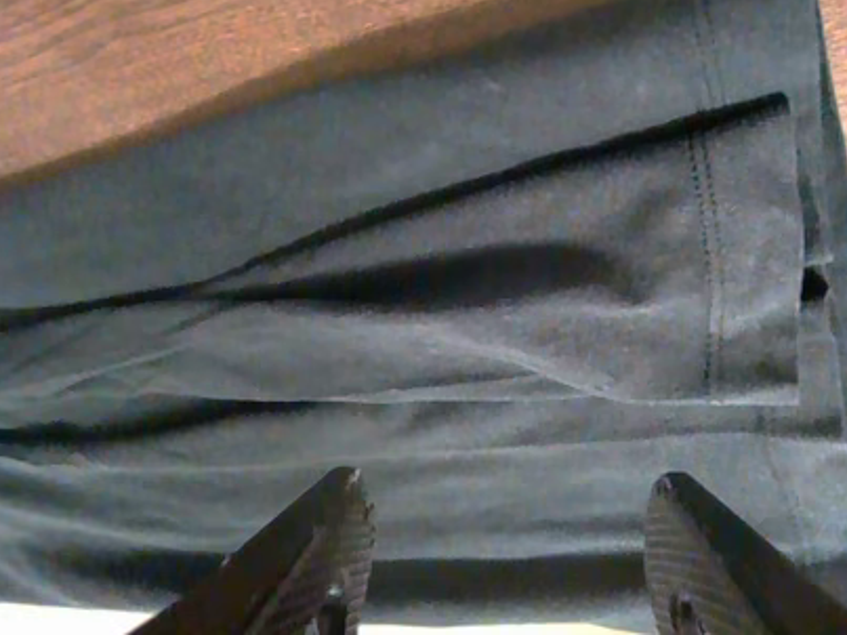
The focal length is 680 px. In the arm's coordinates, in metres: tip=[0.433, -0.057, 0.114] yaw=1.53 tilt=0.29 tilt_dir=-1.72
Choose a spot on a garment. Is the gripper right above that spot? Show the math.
Garment: at (478, 276)
Going straight down, the gripper lands at: (618, 234)
Gap right in the image ≈ -0.042 m
Gap up in the image ≈ -0.019 m
Image right, in the arm's axes = (cos(yaw), sin(yaw)) = (cos(1.53), sin(1.53)) = (0.041, 0.999)
Image up, in the arm's axes = (-sin(yaw), cos(yaw)) = (-0.999, 0.041)
Move = gap right × image right + gap up × image up = -0.042 × (0.041, 0.999) + (-0.019) × (-0.999, 0.041) = (0.017, -0.043) m
New position = tip + move = (0.433, -0.057) + (0.017, -0.043) = (0.450, -0.100) m
Distance to move = √(0.017² + (-0.043)²) = 0.046 m
Lined up (within 0.02 m)? 0.046 ≥ 0.02, so no
